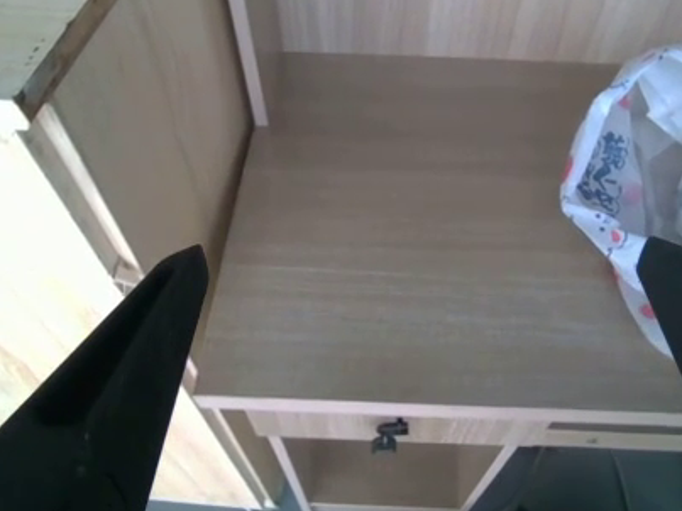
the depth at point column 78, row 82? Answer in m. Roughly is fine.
0.32 m.
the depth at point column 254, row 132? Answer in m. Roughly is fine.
0.64 m.
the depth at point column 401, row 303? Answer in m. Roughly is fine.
0.50 m.
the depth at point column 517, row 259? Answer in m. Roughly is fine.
0.53 m.
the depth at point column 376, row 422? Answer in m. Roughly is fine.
0.49 m.
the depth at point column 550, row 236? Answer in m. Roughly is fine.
0.55 m.
